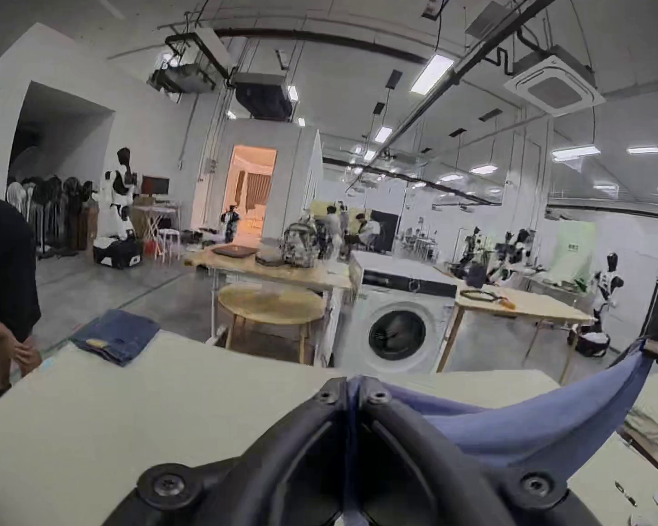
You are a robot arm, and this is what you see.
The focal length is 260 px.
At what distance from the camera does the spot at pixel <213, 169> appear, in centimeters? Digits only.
575.9

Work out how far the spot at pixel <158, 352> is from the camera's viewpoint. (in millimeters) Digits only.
710

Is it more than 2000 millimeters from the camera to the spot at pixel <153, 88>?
Yes.

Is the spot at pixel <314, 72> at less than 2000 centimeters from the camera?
Yes.

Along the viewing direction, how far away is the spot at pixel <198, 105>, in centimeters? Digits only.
486.1

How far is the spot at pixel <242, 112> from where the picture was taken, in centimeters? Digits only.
577.4

